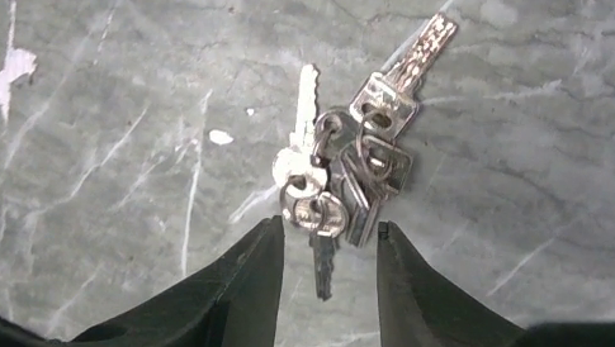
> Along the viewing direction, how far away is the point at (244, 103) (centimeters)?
The point at (244, 103) sits about 18.4 centimeters away.
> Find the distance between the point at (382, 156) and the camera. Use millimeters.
Estimated at 175 millimeters.
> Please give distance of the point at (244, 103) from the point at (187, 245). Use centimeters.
The distance is about 6.5 centimeters.
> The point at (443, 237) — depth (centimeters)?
18.1 centimeters from the camera.
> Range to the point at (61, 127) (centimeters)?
About 21.1 centimeters.
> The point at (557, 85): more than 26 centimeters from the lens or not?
no
